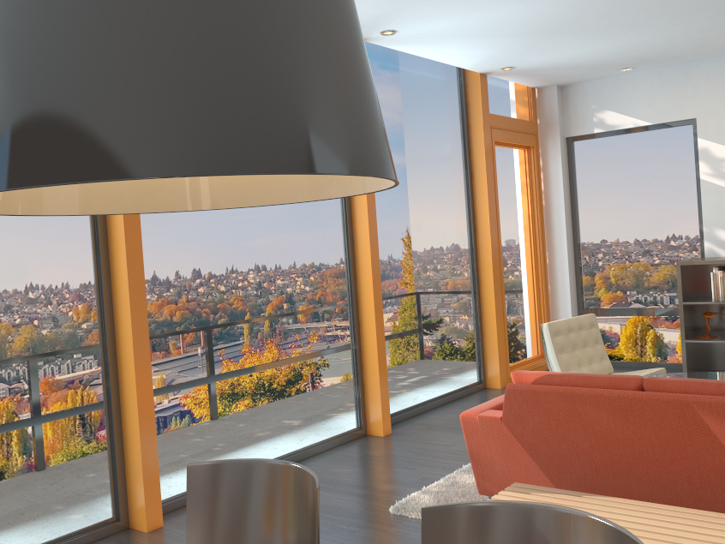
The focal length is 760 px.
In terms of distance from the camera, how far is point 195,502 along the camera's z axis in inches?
81.7

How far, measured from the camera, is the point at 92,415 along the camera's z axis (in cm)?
429

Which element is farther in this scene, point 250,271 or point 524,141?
point 524,141

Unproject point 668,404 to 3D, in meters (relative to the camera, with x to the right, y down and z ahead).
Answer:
(1.30, 0.56, 3.21)

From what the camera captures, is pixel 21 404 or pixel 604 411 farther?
pixel 21 404

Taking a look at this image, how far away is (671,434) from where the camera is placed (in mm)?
3237

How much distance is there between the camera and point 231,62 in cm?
76

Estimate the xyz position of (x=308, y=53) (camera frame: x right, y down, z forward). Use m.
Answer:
(-0.06, -0.24, 0.82)

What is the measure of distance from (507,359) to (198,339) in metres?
3.82

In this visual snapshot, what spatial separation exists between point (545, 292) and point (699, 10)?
3551 millimetres

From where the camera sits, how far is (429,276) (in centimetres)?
700

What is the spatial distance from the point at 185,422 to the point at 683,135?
19.1 ft

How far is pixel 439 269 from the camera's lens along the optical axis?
7.12 metres

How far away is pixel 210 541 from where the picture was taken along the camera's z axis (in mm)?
2073

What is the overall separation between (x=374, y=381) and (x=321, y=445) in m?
0.68

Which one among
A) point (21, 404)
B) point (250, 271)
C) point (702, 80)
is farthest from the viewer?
point (702, 80)

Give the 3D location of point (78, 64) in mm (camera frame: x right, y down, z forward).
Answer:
(-277, -202, 742)

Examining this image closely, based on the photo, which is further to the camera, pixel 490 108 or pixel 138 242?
pixel 490 108

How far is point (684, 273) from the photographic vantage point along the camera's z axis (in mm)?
7228

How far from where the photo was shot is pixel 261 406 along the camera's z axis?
5.30m

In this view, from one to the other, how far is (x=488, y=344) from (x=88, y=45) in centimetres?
711

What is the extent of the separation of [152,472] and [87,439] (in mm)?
407

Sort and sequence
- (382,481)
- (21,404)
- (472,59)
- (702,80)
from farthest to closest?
1. (702,80)
2. (472,59)
3. (382,481)
4. (21,404)
